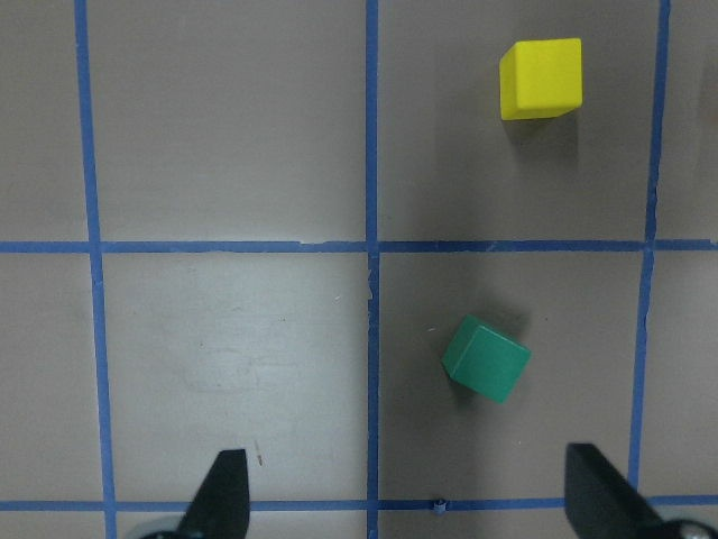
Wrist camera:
distance from camera to the spot at (629, 197) (m): 0.45
the spot at (417, 401) camera range (m): 0.47
measured distance the spot at (678, 400) to the spot at (416, 401) (m): 0.24
straight-line distance the spot at (318, 473) to the spot at (417, 401) (m): 0.11
Euclidean the spot at (629, 197)–the spot at (312, 375) (m): 0.32
the spot at (312, 375) z-depth (m): 0.46
viewer distance to the spot at (318, 473) (m): 0.48
camera depth of the spot at (416, 401) (m): 0.47
